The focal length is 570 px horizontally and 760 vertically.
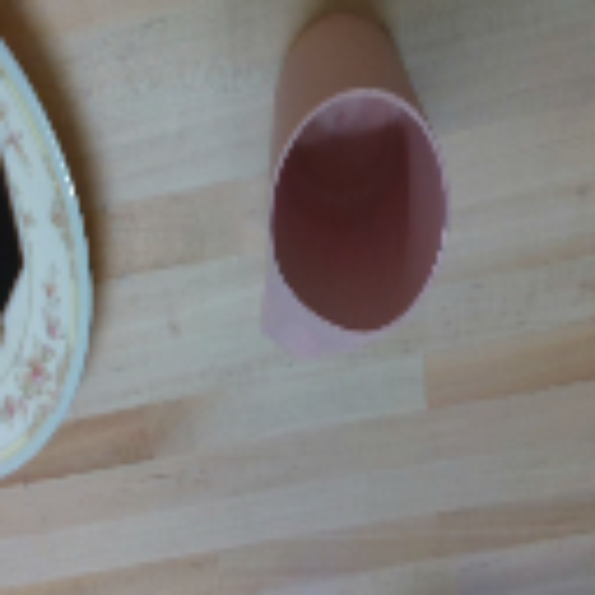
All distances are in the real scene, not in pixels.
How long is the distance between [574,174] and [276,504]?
26.4cm

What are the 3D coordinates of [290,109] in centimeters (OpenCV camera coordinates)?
(-0.3, -6.1, 25.0)

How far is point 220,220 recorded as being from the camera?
1.148 ft

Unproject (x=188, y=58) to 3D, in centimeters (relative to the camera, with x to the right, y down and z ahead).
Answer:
(-6.0, -9.7, 31.5)

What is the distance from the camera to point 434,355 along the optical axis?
1.266 feet

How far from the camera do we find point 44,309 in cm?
36.6

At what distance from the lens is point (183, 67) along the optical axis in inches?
12.48

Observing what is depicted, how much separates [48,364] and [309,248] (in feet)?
0.637

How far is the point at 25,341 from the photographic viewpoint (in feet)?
1.235

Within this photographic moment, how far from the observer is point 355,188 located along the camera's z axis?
343 millimetres

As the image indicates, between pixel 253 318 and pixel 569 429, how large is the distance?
0.759 ft

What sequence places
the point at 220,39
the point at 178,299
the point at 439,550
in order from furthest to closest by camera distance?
the point at 439,550
the point at 178,299
the point at 220,39

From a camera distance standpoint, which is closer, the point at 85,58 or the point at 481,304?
the point at 85,58

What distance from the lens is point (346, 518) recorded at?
0.438 m

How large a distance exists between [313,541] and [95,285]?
0.720 ft

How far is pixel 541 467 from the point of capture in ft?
1.382

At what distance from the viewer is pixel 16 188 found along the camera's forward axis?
340 millimetres

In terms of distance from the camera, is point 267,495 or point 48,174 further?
point 267,495

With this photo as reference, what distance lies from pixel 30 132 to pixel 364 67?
19.4 centimetres

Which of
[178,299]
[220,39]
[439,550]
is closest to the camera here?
[220,39]

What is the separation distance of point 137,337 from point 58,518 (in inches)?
5.54

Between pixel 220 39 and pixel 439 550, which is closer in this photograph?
pixel 220 39

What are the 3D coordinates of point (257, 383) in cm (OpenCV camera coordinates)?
(-2.8, 4.5, 39.3)
